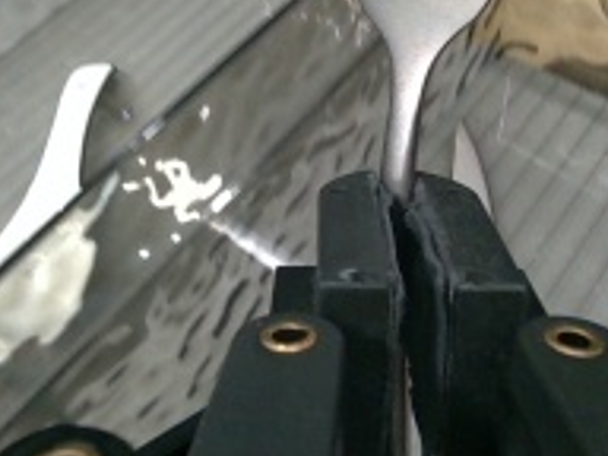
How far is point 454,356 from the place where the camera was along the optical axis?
0.247ft

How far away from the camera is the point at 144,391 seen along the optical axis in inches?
7.29

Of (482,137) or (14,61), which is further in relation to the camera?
(14,61)

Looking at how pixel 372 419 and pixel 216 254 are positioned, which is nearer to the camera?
pixel 372 419

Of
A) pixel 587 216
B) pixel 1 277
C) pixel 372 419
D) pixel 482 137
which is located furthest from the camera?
pixel 482 137

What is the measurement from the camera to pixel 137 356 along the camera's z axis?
6.83 inches

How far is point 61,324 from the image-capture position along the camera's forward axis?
193 mm

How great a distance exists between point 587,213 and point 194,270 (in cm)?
14.3

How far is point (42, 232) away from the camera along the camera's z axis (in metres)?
0.17

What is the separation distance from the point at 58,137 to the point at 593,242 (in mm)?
198

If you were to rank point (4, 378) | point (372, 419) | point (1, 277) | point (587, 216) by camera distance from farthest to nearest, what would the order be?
point (587, 216), point (4, 378), point (1, 277), point (372, 419)

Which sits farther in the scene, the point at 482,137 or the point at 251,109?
the point at 482,137

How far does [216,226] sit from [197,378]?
2.27 inches

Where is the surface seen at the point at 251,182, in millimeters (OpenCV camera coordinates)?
(-13, -12, 173)

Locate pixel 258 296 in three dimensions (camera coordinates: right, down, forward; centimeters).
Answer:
(-1.4, 2.0, 21.2)

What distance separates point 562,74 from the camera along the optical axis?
271 mm

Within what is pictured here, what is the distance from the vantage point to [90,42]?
30.7cm

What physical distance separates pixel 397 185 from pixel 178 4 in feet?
0.80

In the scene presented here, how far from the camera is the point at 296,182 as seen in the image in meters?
0.19

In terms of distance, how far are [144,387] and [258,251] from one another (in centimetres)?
4.7

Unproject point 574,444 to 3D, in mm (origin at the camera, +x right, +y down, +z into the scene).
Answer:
(22, 18, 57)

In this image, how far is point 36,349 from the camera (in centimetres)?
19.0
